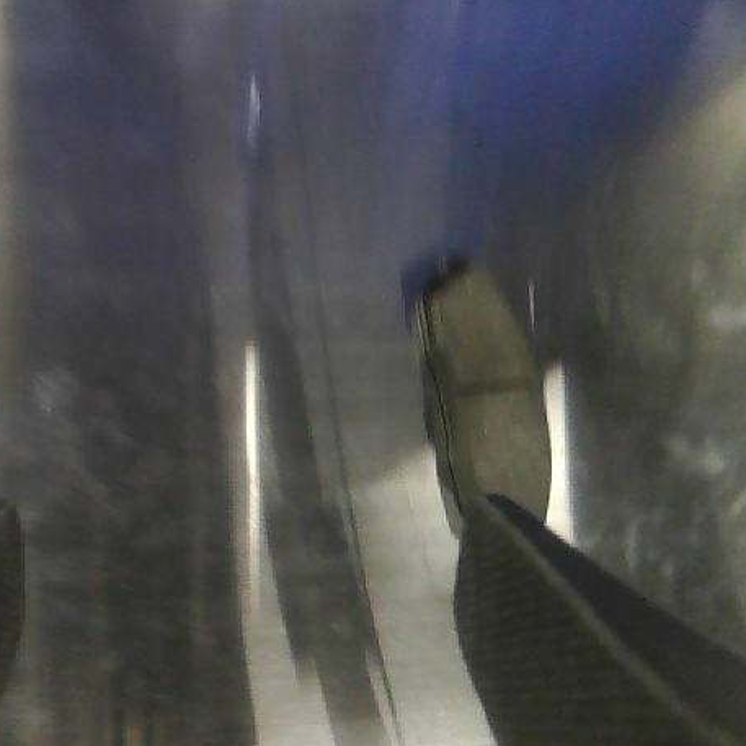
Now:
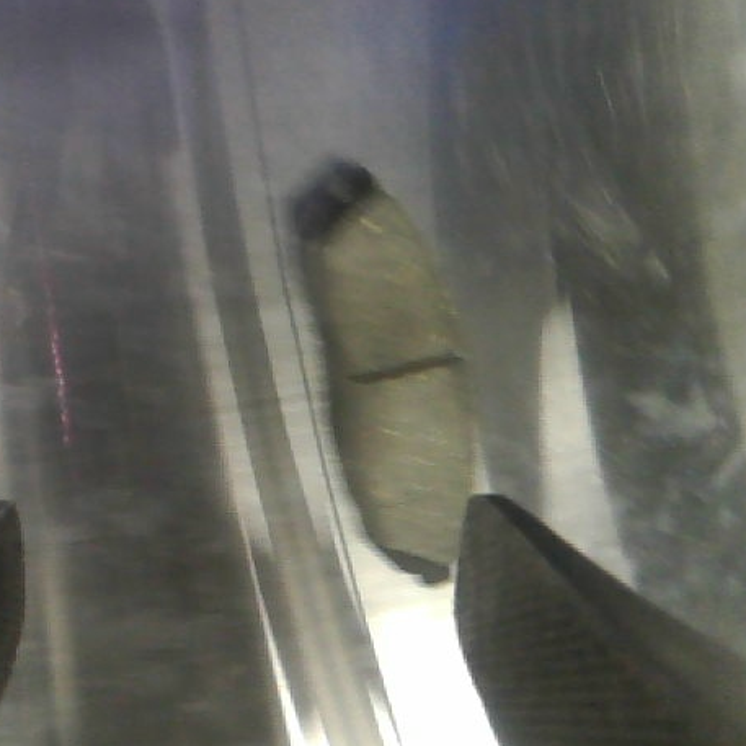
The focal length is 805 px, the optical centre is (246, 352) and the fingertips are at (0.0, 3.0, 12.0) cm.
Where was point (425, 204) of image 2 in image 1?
[504, 283]
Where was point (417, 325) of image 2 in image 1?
[505, 357]
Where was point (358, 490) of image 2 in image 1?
[462, 468]
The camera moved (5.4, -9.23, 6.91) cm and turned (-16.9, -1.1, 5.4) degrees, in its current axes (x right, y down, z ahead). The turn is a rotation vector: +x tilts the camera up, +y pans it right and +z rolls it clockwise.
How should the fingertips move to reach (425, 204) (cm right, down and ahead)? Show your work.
Match in image 1: (504, 283)
Lens distortion: small
Without the rotation = (504, 283) rotated by (16.9, 1.1, -5.4) degrees = (522, 1)
Shift in y = 1 - 204 = -203 px
Pixels from centre = 1 - 352 = -351 px
Depth = (focal length · move down - pixels from centre · move ahead) / shift = (805 · (-9.23) - (-351) · 6.91) / (-203) = (-7430.15 - (-2425.41)) / (-203) = -5004.74 / (-203) = 24.7 cm
Right of the camera = (x - centre x) · depth / focal length = (425 - 246) · 24.7 / 805 = 5.5 cm
Down from the camera = (y - centre y) · depth / focal length = (204 - 352) · 24.7 / 805 = -4.5 cm
Offset = (right, down, depth) - fingertips = (5.5, -4.5, 24.7) - (0.0, 3.0, 12.0) = (5.5, -7.5, 12.7) cm
Between the fingers? no
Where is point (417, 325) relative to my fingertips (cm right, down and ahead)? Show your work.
Match in image 1: (505, 357)
Lens distortion: small
Without the rotation = (505, 357) rotated by (16.9, 1.1, -5.4) degrees = (523, 85)
Shift in y = 85 - 325 = -240 px
Pixels from centre = 85 - 352 = -267 px
Depth = (focal length · move down - pixels from centre · move ahead) / shift = (805 · (-9.23) - (-267) · 6.91) / (-240) = (-7430.15 - (-1844.97)) / (-240) = -5585.18 / (-240) = 23.3 cm
Right of the camera = (x - centre x) · depth / focal length = (417 - 246) · 23.3 / 805 = 4.9 cm
Down from the camera = (y - centre y) · depth / focal length = (325 - 352) · 23.3 / 805 = -0.8 cm
Offset = (right, down, depth) - fingertips = (4.9, -0.8, 23.3) - (0.0, 3.0, 12.0) = (4.9, -3.8, 11.3) cm
Between the fingers? no
